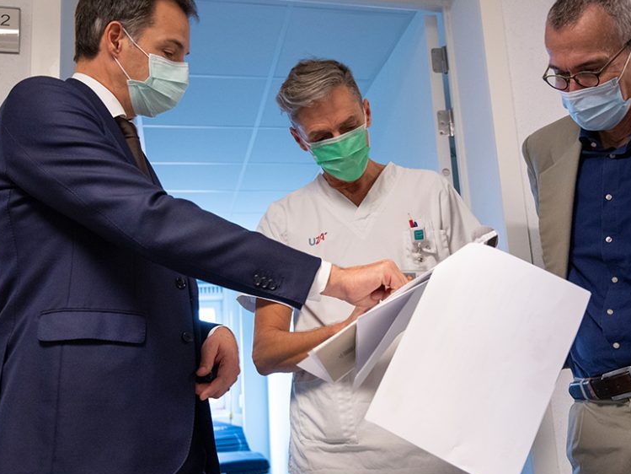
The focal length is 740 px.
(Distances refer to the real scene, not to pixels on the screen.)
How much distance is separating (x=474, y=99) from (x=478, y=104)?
0.04 m

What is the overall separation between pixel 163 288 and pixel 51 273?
0.18 metres

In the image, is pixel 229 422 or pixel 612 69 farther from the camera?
pixel 229 422

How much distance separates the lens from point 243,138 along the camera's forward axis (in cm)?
467

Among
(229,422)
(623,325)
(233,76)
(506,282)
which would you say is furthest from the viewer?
(229,422)

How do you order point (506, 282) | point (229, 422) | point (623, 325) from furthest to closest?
point (229, 422), point (623, 325), point (506, 282)

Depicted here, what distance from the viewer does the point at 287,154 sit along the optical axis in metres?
5.01

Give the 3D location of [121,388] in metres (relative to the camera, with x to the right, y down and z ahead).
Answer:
(-0.28, 0.22, 1.08)

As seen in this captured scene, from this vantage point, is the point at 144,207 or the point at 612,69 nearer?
the point at 144,207

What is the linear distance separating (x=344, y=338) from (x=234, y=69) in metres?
2.74

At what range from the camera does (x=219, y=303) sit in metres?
9.35

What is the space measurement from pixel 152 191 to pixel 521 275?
0.54 meters

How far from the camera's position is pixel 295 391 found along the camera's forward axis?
5.34 feet

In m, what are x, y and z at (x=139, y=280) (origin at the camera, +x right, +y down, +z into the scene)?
(-0.27, 0.07, 1.17)

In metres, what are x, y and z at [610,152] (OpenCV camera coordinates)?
(0.62, -0.18, 1.51)

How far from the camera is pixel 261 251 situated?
3.64 feet

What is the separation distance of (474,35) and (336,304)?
1180mm

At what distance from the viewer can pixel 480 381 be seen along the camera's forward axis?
0.95 m

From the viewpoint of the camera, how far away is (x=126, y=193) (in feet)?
3.54

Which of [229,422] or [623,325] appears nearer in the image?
[623,325]

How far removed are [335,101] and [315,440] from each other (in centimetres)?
76

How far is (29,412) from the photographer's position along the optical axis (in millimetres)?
1039

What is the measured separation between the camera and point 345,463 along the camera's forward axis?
150 cm
